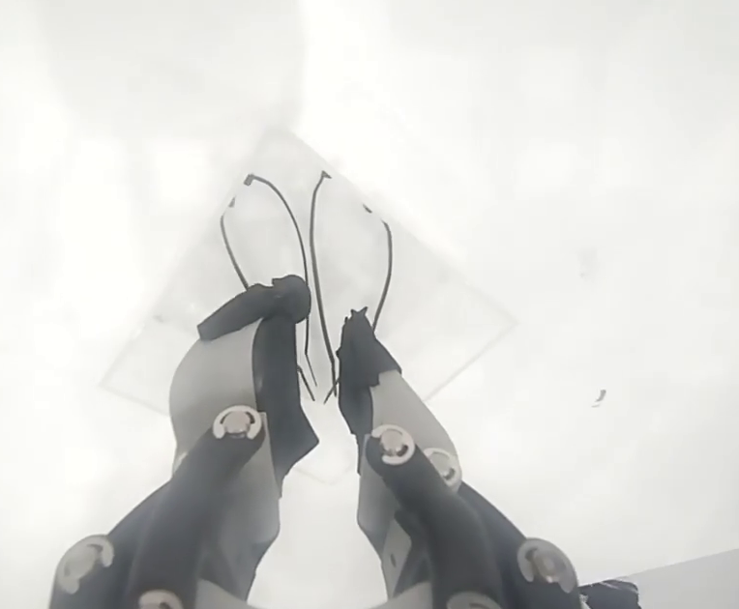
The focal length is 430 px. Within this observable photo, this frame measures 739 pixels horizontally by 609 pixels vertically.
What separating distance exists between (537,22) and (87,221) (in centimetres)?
15.7

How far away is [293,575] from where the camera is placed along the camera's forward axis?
0.272m

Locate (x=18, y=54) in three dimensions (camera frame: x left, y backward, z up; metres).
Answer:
(0.101, -0.117, 0.071)

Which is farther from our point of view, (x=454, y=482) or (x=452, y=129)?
(x=452, y=129)

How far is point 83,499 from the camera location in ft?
0.661

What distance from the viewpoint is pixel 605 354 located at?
21.8 centimetres

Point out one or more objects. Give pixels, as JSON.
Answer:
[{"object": "clear sheet", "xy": [444, 288]}]

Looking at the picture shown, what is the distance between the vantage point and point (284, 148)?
0.473 feet

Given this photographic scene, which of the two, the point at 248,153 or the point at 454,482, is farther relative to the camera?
the point at 248,153

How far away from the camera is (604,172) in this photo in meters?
0.172

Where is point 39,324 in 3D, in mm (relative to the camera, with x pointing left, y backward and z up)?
(130, -154, -8)

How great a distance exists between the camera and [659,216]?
0.610ft

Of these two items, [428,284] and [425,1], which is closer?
[425,1]

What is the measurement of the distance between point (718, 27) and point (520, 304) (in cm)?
10.4

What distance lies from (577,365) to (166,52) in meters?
0.211

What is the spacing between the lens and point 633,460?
26.5 centimetres

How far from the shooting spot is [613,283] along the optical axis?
198 millimetres

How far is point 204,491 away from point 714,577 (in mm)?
2858
